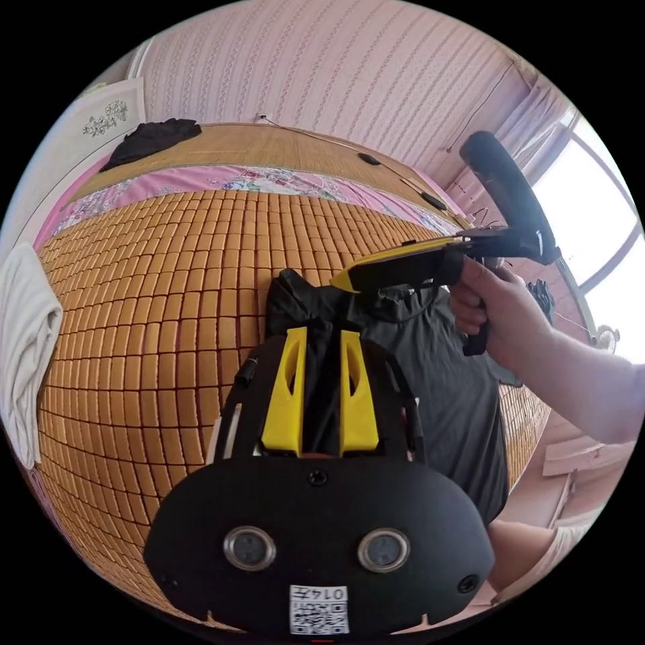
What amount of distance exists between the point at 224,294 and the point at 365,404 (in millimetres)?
221

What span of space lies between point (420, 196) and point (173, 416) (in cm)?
112.8

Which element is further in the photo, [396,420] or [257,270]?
[257,270]

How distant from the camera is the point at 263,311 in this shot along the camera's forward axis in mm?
232

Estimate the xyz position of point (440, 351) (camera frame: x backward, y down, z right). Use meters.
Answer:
(-0.306, 0.039, 0.212)

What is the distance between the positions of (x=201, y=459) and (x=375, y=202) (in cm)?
68.3

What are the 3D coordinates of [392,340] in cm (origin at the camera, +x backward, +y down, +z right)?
(-27.8, 1.6, 10.4)

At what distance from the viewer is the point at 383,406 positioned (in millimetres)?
73

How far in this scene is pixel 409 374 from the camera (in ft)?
0.861

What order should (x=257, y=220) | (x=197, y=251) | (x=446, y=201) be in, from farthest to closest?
1. (x=446, y=201)
2. (x=257, y=220)
3. (x=197, y=251)

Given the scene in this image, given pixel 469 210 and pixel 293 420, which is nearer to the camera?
pixel 293 420

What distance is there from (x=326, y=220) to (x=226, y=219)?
201mm

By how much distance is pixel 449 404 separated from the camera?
0.262 metres

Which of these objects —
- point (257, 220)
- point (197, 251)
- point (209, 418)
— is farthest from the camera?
point (257, 220)

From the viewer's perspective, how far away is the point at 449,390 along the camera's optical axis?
276mm

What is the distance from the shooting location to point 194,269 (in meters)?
0.225

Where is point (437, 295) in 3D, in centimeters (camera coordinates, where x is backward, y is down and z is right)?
(-33.9, -6.9, 23.0)

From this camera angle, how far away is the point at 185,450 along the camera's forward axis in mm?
138

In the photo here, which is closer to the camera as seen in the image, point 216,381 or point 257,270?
point 216,381

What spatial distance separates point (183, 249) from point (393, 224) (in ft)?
1.623

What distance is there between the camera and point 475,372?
0.321 m

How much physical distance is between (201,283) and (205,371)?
4.69 inches

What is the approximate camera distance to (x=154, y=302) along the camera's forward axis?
7.27 inches
